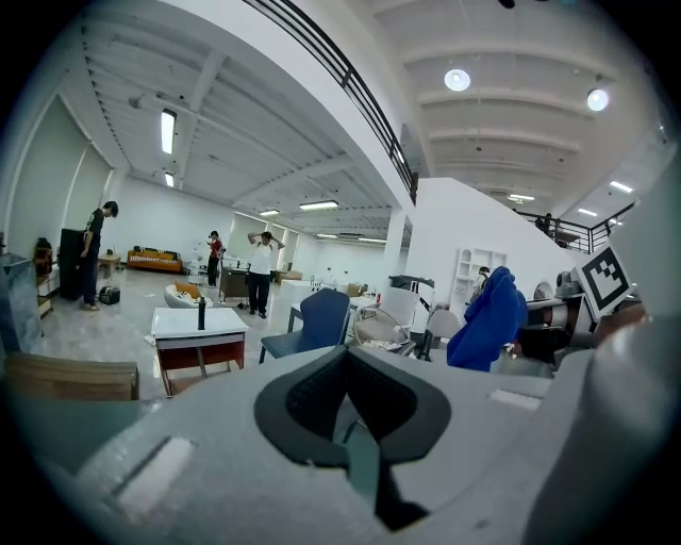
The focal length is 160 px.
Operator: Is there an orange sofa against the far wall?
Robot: Yes, there is.
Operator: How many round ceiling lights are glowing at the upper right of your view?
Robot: There are two round ceiling lights glowing there.
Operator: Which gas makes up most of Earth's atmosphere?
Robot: Nitrogen
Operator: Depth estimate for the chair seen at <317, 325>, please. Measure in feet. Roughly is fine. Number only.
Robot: 4
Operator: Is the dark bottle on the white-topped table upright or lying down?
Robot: Upright
